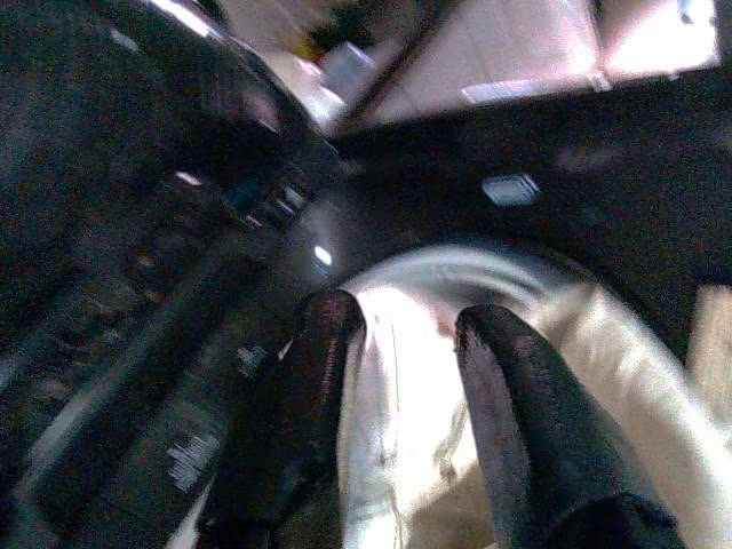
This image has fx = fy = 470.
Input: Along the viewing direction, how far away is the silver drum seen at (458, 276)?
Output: 44 centimetres
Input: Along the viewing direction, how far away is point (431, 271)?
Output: 45 centimetres
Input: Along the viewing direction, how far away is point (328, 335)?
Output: 8 centimetres
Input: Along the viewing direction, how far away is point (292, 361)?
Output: 7 centimetres
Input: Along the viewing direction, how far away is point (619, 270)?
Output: 32 centimetres
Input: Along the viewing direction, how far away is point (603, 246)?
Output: 33 centimetres
